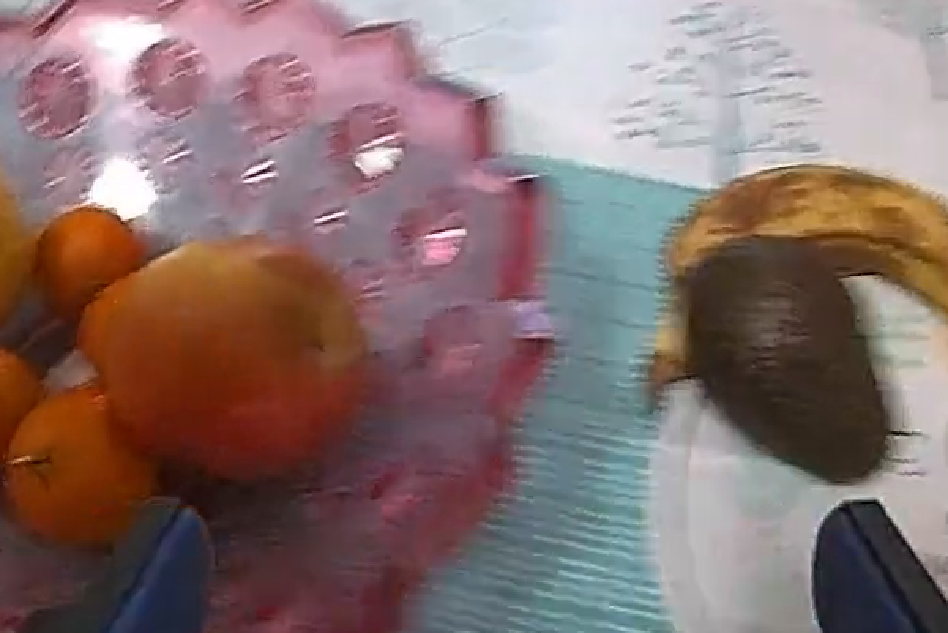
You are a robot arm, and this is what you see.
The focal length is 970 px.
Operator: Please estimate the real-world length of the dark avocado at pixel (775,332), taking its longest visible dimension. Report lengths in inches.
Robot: 2.9 inches
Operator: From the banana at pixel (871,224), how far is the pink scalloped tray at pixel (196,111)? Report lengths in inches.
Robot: 9.5 inches
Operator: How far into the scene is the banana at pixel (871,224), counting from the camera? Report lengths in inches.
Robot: 12.5 inches
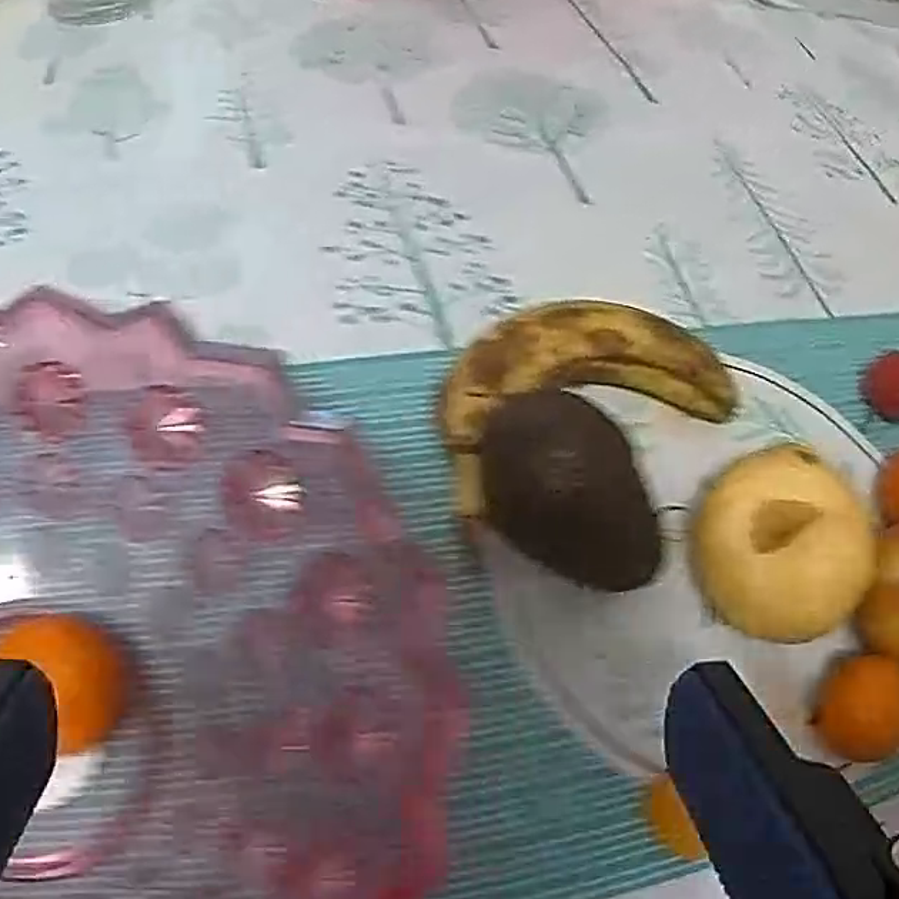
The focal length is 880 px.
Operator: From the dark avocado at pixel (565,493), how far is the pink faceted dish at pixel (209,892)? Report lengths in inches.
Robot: 6.7 inches
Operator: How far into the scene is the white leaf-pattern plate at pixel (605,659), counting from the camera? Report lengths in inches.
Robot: 11.9 inches
